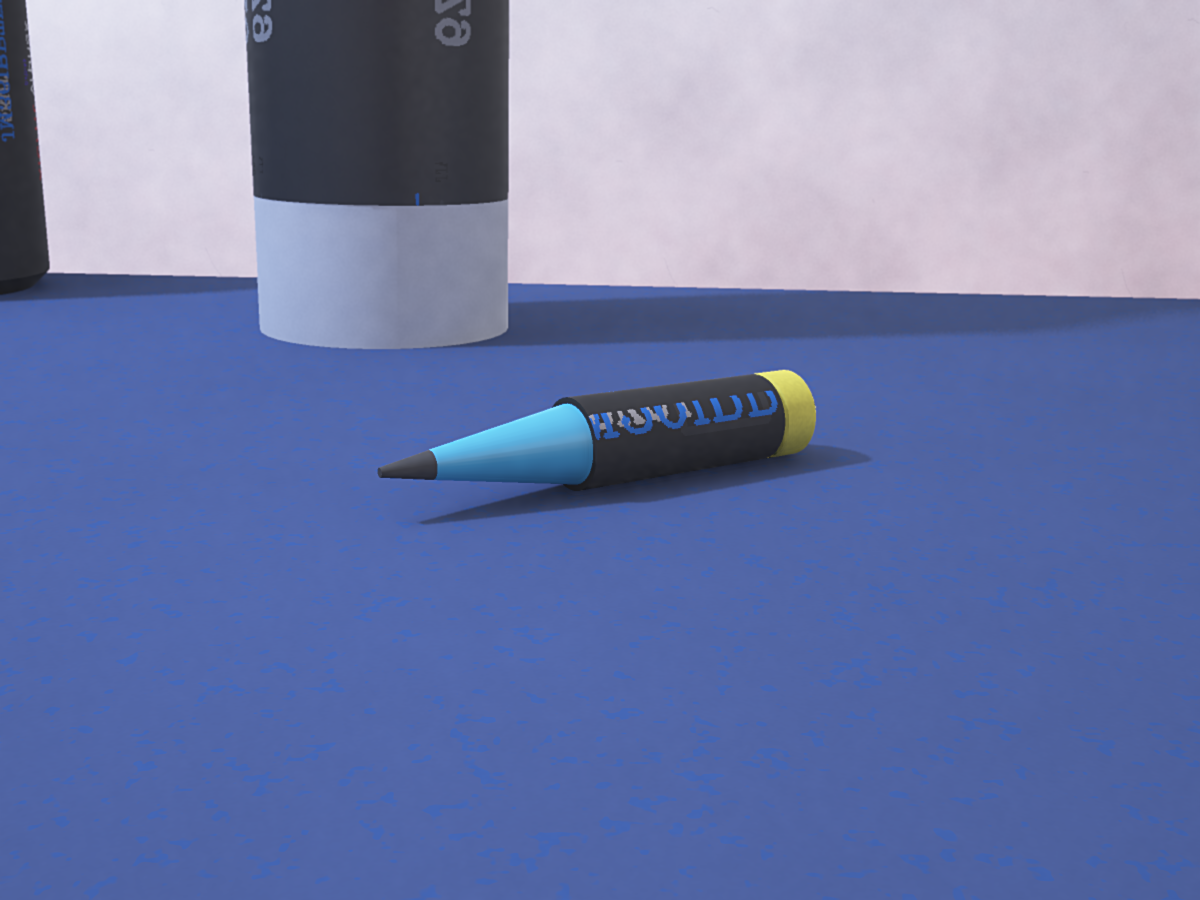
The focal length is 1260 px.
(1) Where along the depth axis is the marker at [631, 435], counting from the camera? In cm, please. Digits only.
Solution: 22.6
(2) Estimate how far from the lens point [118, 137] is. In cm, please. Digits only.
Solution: 66.2
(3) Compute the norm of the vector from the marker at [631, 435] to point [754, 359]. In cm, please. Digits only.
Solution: 13.8
